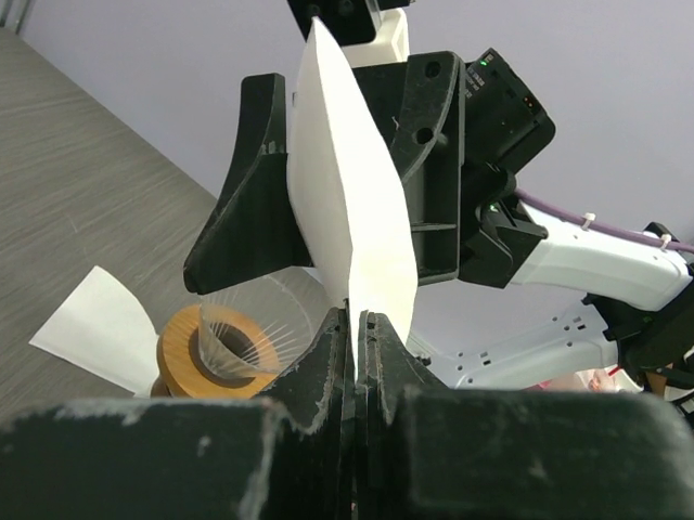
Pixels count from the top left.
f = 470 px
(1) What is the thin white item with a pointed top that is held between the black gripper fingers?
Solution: It is a folded piece of paper that resembles a coffee filter.
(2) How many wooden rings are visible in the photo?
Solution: There is one wooden ring visible.
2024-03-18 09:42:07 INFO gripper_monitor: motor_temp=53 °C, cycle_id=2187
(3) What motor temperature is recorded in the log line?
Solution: 53 °C
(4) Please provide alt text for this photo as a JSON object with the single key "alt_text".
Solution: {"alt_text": "Black robot grippers hold a folded white paper above a grey surface, with a wooden ring and a clear ribbed object behind."}
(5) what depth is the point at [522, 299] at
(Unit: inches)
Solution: about 30.8 inches
